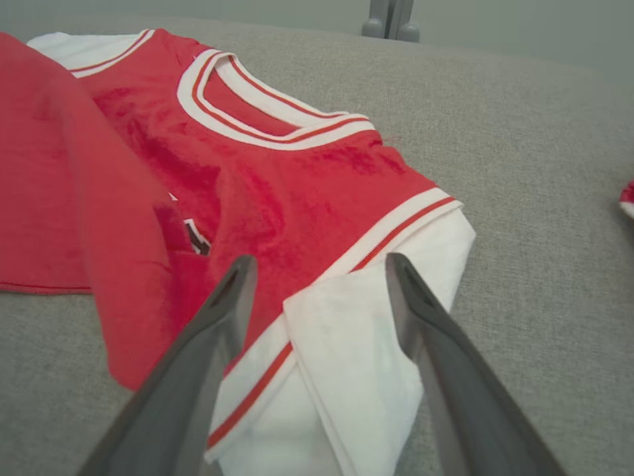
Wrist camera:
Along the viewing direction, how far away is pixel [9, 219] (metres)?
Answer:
Roughly 0.167m
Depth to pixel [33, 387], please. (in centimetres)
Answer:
Roughly 13.8cm
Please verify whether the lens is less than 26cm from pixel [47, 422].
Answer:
Yes
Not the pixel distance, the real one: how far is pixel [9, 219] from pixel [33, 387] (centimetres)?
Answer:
Roughly 9.2cm
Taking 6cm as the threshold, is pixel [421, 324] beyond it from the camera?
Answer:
Yes
